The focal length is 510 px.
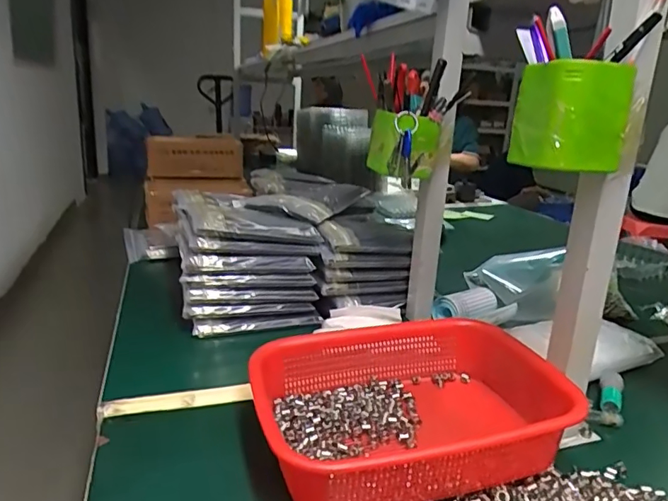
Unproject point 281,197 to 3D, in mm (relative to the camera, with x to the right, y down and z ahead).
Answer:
(-89, -90, 852)

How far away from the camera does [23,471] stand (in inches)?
71.12

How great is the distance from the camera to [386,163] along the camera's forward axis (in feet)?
2.182

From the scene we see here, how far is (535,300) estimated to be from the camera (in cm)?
84.4

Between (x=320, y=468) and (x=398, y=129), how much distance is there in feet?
1.410

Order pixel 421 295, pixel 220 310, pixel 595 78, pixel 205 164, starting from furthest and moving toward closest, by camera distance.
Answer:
pixel 205 164
pixel 421 295
pixel 220 310
pixel 595 78

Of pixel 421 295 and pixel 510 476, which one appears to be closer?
pixel 510 476

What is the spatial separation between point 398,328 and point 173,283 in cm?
68.0

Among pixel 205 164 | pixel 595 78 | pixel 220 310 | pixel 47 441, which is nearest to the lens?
pixel 595 78

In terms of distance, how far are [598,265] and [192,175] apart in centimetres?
135.1

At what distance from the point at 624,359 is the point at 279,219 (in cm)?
51.8

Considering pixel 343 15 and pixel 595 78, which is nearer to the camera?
pixel 595 78

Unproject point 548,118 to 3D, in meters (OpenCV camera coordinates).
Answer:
(0.166, -0.102, 0.392)

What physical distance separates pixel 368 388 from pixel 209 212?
369 millimetres

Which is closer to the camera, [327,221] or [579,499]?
[579,499]

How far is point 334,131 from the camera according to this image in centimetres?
214.7

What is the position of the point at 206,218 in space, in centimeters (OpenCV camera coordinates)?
(-19.2, -4.8, 76.0)

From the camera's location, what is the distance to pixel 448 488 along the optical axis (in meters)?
0.424

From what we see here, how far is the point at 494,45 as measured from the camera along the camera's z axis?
28.13 inches

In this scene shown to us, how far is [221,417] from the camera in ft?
1.802

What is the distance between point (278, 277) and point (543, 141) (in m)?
0.449

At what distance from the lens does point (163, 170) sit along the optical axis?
1.604 m

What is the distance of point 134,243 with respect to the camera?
1228 mm
